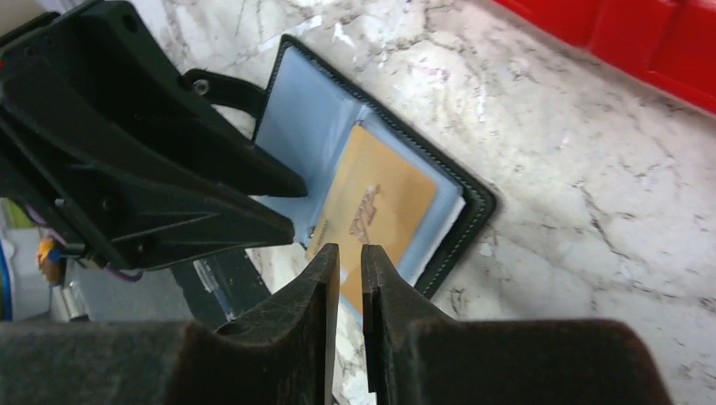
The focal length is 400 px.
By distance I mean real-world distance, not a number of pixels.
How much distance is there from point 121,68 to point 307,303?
0.153m

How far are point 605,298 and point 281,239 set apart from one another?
0.137 meters

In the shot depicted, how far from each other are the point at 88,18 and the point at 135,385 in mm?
185

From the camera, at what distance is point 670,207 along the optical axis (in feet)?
0.390

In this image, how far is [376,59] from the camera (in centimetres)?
19.1

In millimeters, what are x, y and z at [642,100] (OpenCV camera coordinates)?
(90, -32, 120)

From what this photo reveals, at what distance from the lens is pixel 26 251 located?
6.065 feet

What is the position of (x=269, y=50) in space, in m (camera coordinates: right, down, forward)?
(-0.056, -0.096, 0.249)

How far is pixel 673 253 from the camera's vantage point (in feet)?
0.393

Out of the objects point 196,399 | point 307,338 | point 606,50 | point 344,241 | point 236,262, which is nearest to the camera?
point 196,399

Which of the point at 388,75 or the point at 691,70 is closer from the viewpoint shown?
the point at 691,70

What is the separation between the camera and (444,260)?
0.565 feet

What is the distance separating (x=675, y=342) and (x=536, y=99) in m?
0.093

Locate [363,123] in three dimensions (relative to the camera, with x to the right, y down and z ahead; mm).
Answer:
(3, -38, 191)

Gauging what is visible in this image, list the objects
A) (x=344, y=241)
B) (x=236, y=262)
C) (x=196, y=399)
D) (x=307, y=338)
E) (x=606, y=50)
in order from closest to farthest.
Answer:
(x=196, y=399), (x=307, y=338), (x=606, y=50), (x=344, y=241), (x=236, y=262)

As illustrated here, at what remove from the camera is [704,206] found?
113mm

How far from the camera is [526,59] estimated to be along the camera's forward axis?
143 millimetres

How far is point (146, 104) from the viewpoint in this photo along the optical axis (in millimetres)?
188

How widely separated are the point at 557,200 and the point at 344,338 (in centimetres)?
15.0

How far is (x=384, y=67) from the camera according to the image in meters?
0.188

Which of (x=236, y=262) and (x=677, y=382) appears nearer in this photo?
(x=677, y=382)

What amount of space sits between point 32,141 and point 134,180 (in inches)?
1.34

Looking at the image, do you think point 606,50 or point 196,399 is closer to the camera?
point 196,399
